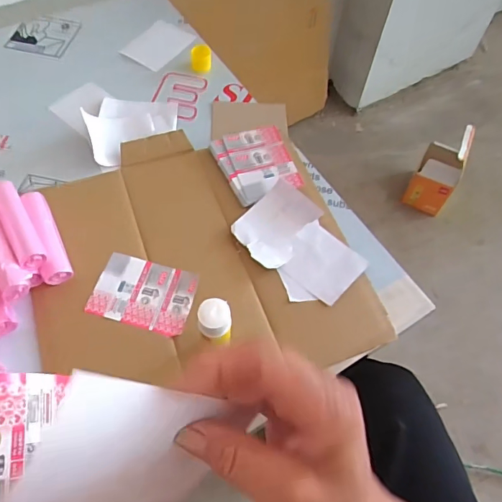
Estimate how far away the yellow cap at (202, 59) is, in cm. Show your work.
Edges: (200, 44), (200, 74)
Physical size ≈ 4.7 cm
Apparent size = 74 - 44 = 30 px
Focal length ≈ 450 px
Distance from the camera = focal length * physical size / apparent size = 450 * 4.7 / 30 = 70.5 cm
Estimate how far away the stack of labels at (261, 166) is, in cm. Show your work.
Edges: (227, 134), (257, 201)
Physical size ≈ 9.9 cm
Apparent size = sqrt((257 - 227)^2 + (201 - 134)^2) = 73 px
Distance from the camera = focal length * physical size / apparent size = 450 * 9.9 / 73 = 61.0 cm
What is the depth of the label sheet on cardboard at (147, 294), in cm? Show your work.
Edges: (98, 280), (191, 308)
Physical size ≈ 10.9 cm
Apparent size = sqrt((191 - 98)^2 + (308 - 280)^2) = 97 px
Distance from the camera = focal length * physical size / apparent size = 450 * 10.9 / 97 = 50.6 cm
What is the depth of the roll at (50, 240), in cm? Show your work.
Edges: (27, 192), (60, 284)
Physical size ≈ 11.2 cm
Apparent size = sqrt((60 - 27)^2 + (284 - 192)^2) = 98 px
Distance from the camera = focal length * physical size / apparent size = 450 * 11.2 / 98 = 51.4 cm
